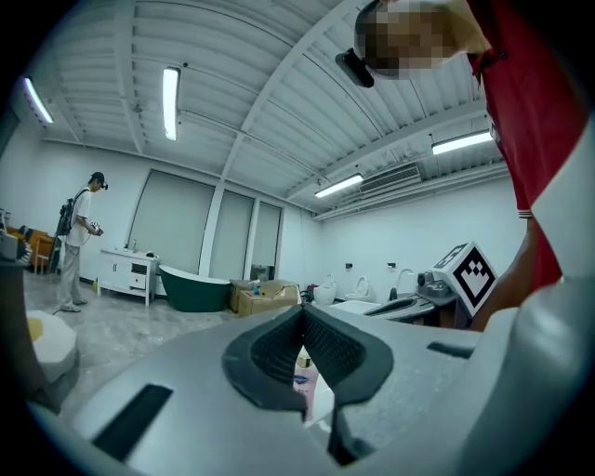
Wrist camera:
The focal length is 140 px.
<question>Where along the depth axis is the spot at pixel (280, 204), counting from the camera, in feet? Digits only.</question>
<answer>13.5</answer>
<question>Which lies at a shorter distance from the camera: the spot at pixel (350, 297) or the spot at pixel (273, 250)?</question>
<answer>spot at pixel (350, 297)</answer>
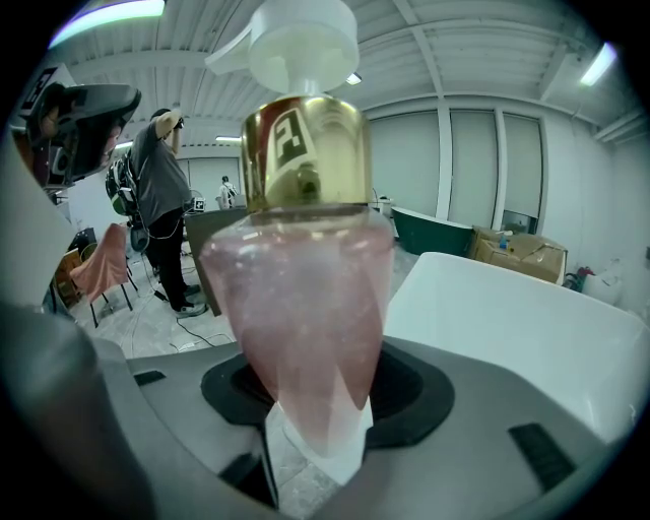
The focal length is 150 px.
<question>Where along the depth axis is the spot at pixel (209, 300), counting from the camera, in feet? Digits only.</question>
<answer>3.3</answer>
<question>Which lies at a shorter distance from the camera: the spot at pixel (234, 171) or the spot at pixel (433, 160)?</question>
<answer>spot at pixel (433, 160)</answer>
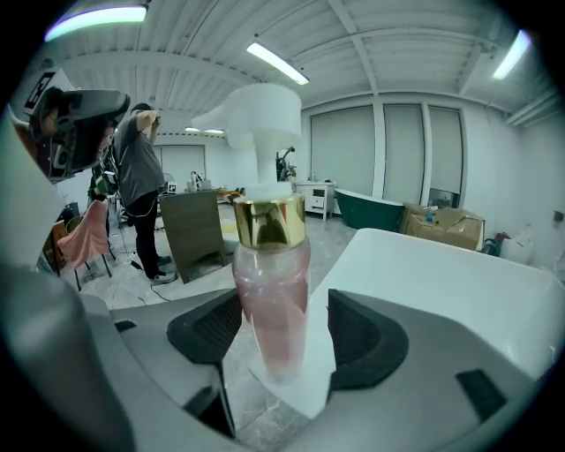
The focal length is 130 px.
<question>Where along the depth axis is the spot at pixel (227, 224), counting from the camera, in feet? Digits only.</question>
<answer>6.7</answer>
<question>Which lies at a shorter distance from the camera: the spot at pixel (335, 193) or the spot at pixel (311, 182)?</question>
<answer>spot at pixel (335, 193)</answer>
